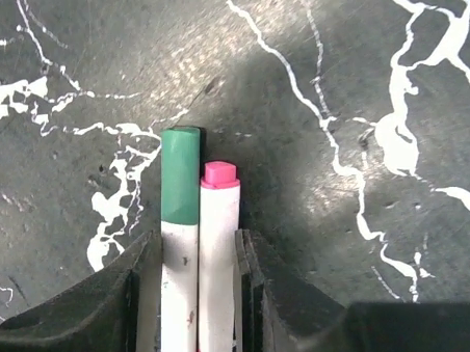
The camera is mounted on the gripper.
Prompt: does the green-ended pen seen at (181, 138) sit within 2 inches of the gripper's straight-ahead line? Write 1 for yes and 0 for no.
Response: 1

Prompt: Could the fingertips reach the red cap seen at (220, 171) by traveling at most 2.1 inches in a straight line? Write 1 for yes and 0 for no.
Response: 1

